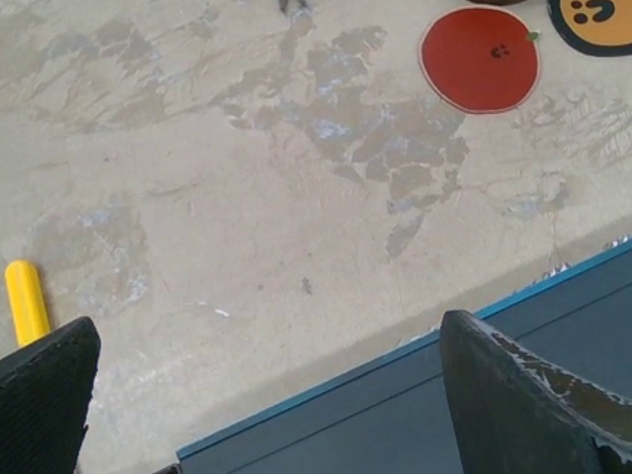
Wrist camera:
Input: Does the red coaster surpass 0.14 m in width? Return a boolean.
Output: false
